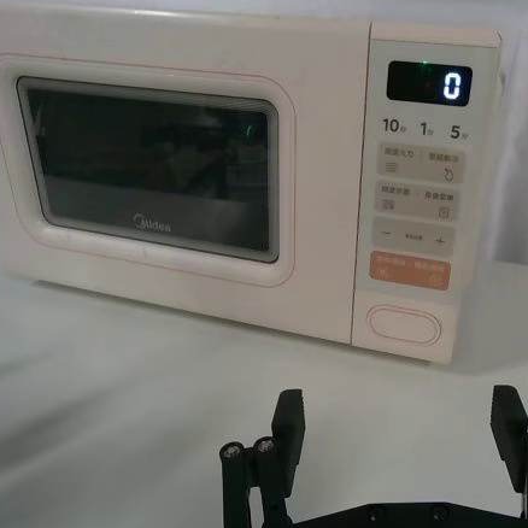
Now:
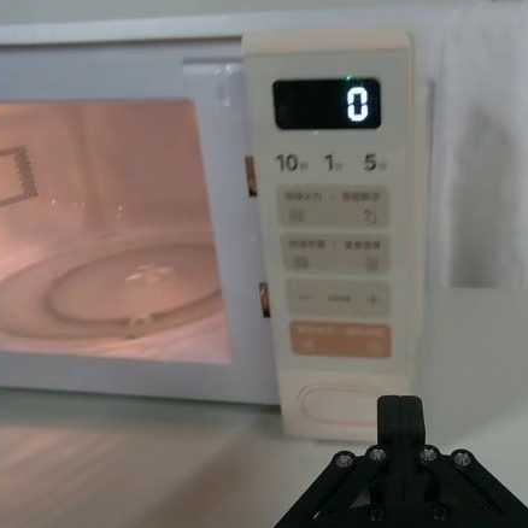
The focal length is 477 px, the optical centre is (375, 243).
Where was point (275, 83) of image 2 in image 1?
[391, 63]
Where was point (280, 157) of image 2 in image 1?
[385, 120]
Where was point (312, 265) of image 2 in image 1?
[397, 208]
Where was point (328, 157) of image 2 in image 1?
[423, 124]
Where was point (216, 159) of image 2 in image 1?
[336, 116]
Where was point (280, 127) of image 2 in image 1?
[389, 97]
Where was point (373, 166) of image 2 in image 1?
[456, 135]
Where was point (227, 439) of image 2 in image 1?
[303, 343]
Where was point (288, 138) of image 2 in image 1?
[394, 106]
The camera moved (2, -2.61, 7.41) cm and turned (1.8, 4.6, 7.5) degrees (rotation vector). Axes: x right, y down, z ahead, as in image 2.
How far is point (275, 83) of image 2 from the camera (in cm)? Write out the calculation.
Same point in image 1: (391, 63)
Lens distortion: small
Without the rotation = (391, 63) rotated by (-1.8, -4.6, -7.5) degrees = (330, 81)
Parallax in x = 330 - 275 = 55 px
Pixels from centre = 330 - 375 = -45 px
Depth = (focal length * move right - pixels from centre * move ahead) / parallax = (477 * 2 - (-45) * 7.41) / 55 = (954 - (-333.45)) / 55 = 1287.45 / 55 = 23.4 cm
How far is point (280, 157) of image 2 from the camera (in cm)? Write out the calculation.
Same point in image 1: (385, 120)
Lens distortion: small
Without the rotation = (385, 120) rotated by (-1.8, -4.6, -7.5) degrees = (332, 138)
Parallax in x = 332 - 280 = 52 px
Pixels from centre = 332 - 375 = -43 px
Depth = (focal length * move right - pixels from centre * move ahead) / parallax = (477 * 2 - (-43) * 7.41) / 52 = (954 - (-318.63)) / 52 = 1272.63 / 52 = 24.5 cm
